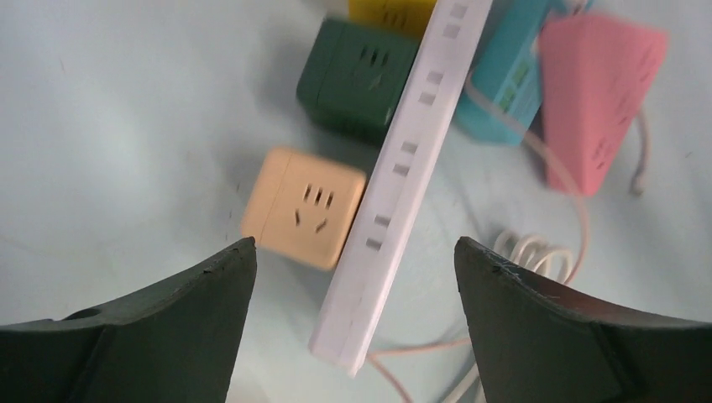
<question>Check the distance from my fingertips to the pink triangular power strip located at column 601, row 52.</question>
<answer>about 23.0 cm</answer>
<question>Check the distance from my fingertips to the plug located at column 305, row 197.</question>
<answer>about 5.7 cm</answer>
